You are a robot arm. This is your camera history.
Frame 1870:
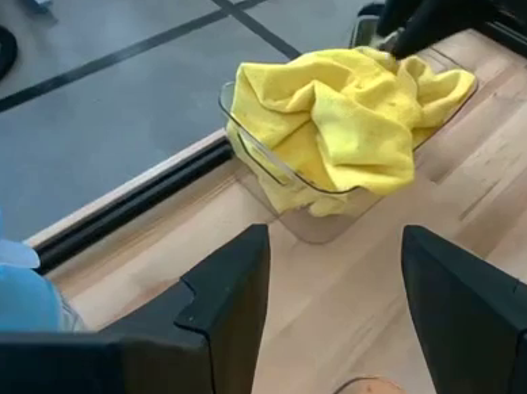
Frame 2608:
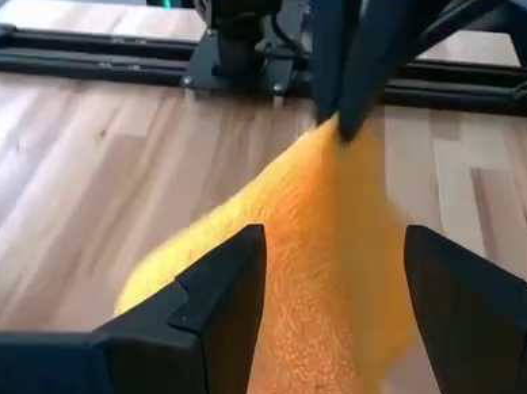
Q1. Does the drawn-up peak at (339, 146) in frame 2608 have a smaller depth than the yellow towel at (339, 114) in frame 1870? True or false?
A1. True

